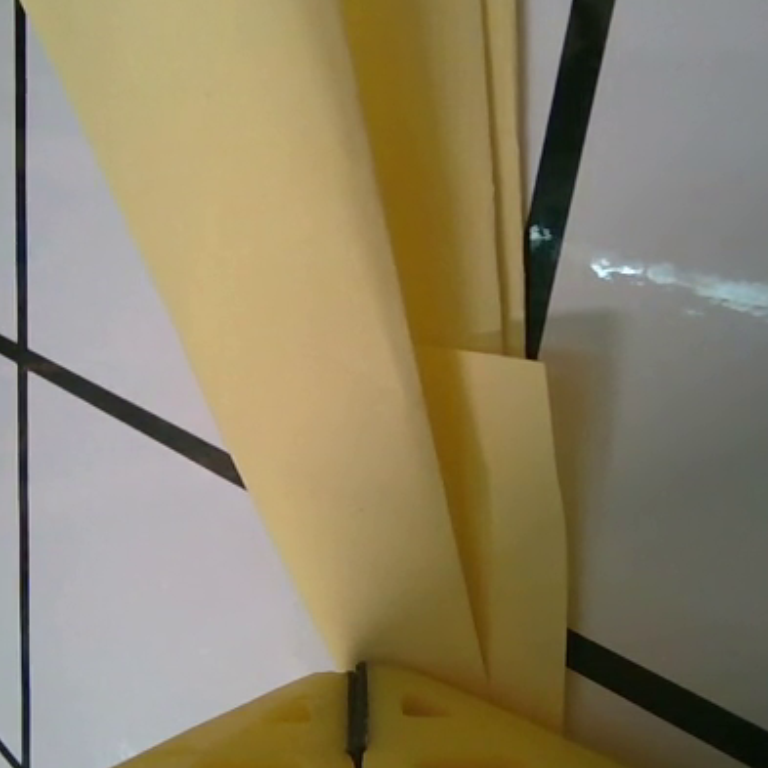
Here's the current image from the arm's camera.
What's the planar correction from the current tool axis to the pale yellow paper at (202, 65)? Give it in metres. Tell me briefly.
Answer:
Go 0.02 m to the left and 0.07 m up.
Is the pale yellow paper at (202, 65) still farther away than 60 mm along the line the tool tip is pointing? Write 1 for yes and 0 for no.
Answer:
0
